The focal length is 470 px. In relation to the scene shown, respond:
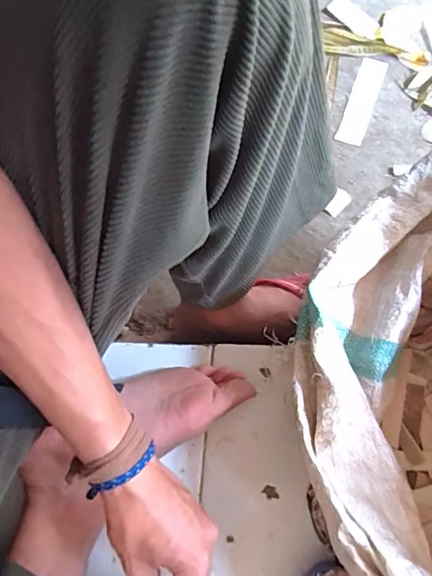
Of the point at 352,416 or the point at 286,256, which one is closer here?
the point at 352,416

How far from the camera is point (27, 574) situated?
1.450ft

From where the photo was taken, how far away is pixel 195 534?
37.3 cm

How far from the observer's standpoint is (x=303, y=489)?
477 millimetres

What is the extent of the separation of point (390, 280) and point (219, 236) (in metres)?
0.178

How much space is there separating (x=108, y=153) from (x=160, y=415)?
11.26 inches

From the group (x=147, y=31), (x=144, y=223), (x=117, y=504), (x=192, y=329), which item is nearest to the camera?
(x=147, y=31)

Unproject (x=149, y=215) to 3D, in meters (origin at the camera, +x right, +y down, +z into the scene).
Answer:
(-0.037, -0.043, 0.290)

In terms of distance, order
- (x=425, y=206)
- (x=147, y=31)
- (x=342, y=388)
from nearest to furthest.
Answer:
(x=147, y=31), (x=342, y=388), (x=425, y=206)

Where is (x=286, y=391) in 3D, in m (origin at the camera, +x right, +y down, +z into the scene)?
(0.082, 0.116, 0.515)

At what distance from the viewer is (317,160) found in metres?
0.425

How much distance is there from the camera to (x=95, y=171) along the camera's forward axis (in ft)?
0.881

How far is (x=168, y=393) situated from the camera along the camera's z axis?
0.493 meters

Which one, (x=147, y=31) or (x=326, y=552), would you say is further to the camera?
(x=326, y=552)

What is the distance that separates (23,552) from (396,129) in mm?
761

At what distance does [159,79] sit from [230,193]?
0.116 meters

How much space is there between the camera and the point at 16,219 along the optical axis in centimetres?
30.4

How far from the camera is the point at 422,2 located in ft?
2.743

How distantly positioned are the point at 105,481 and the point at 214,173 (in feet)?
0.766

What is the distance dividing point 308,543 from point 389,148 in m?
0.601

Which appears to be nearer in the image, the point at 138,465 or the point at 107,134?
the point at 107,134

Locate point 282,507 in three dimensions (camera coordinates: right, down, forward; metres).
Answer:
(0.072, 0.227, 0.478)

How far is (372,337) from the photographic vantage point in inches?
16.51
